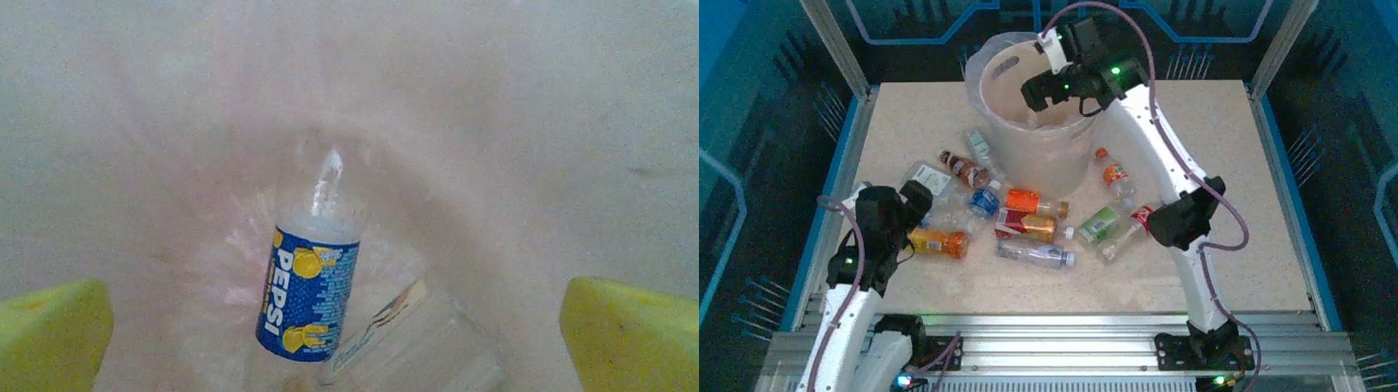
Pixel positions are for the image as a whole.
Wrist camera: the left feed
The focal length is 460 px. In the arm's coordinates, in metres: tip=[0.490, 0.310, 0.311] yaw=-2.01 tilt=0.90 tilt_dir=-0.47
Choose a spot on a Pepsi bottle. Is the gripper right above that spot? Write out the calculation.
Pepsi bottle: at (307, 296)
Spot straight below the gripper: (324, 329)
Gap right in the image ≈ -0.010 m
Gap up in the image ≈ 0.019 m
Image right, in the arm's axes = (cos(yaw), sin(yaw)) = (cos(-2.01), sin(-2.01)) = (-0.425, -0.905)
Image up, in the arm's axes = (-sin(yaw), cos(yaw)) = (0.905, -0.425)
Move = gap right × image right + gap up × image up = -0.010 × (-0.425, -0.905) + 0.019 × (0.905, -0.425) = (0.021, 0.001) m
Goal = tip + move = (0.490, 0.310) + (0.021, 0.001) = (0.511, 0.311) m
Distance to move = √(0.021² + 0.001²) = 0.021 m
Lined up (within 0.02 m)? 0.021 ≥ 0.02, so no
